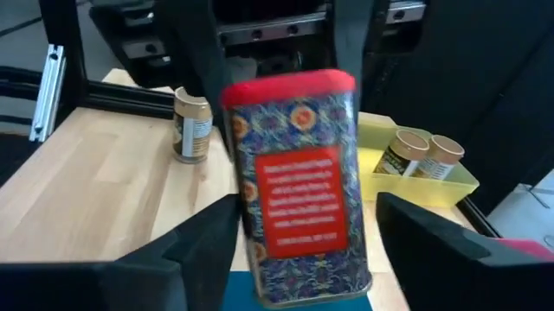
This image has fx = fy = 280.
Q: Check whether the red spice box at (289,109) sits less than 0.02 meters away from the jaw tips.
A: no
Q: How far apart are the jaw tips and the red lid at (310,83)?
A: It measures 1.8 inches.
